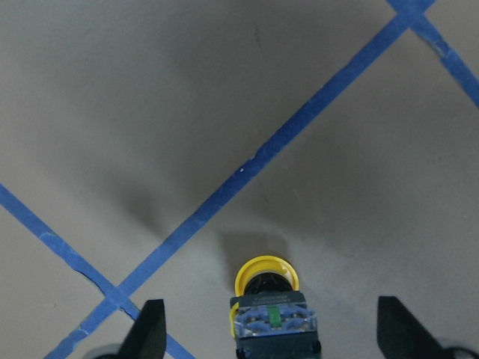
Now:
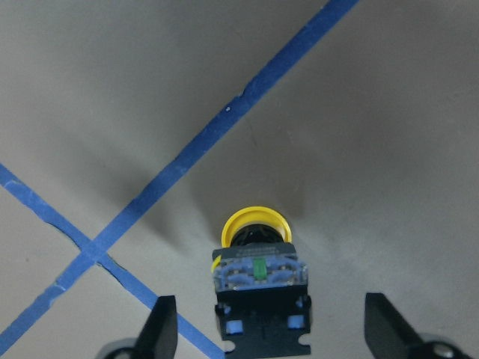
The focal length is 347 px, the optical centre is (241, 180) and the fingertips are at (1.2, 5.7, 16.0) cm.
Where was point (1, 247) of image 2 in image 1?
[32, 294]
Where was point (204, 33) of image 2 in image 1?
[222, 108]
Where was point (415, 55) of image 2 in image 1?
[403, 125]
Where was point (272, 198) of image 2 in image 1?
[281, 248]
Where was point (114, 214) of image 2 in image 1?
[137, 262]
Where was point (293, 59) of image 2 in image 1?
[297, 129]
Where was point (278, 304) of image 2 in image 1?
[292, 348]
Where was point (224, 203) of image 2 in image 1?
[238, 252]
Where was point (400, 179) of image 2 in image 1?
[394, 231]
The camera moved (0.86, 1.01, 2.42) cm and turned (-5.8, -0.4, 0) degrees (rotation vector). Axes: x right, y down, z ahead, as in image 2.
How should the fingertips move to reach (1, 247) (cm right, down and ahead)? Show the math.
In image 1: (32, 294)
Lens distortion: small
Corrected for the turn = (32, 294) rotated by (5.8, 0.4, 0) degrees = (41, 256)
Parallax in x = 41 - 1 = 40 px
Pixels from centre = 41 - 241 = -200 px
Depth = (focal length * move right - pixels from centre * move ahead) / parallax = (347 * 0.86 - (-200) * 2.42) / 40 = (298.42 - (-484)) / 40 = 782.42 / 40 = 19.6 cm
Right of the camera = (x - centre x) * depth / focal length = (1 - 241) * 19.6 / 347 = -13.6 cm
Down from the camera = (y - centre y) * depth / focal length = (247 - 180) * 19.6 / 347 = 3.8 cm
Offset = (right, down, depth) - fingertips = (-13.6, 3.8, 19.6) - (1.2, 5.7, 16.0) = (-14.8, -1.9, 3.6) cm
Between the fingers? no
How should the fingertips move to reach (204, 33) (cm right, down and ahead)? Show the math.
In image 1: (222, 108)
Lens distortion: small
Corrected for the turn = (222, 108) rotated by (5.8, 0.4, 0) degrees = (224, 70)
Parallax in y = 70 - 33 = 37 px
Pixels from centre = 70 - 180 = -110 px
Depth = (focal length * move down - pixels from centre * move ahead) / parallax = (347 * 1.01 - (-110) * 2.42) / 37 = (350.47 - (-266.2)) / 37 = 616.67 / 37 = 16.7 cm
Right of the camera = (x - centre x) * depth / focal length = (204 - 241) * 16.7 / 347 = -1.8 cm
Down from the camera = (y - centre y) * depth / focal length = (33 - 180) * 16.7 / 347 = -7.1 cm
Offset = (right, down, depth) - fingertips = (-1.8, -7.1, 16.7) - (1.2, 5.7, 16.0) = (-3.0, -12.8, 0.7) cm
Between the fingers? no
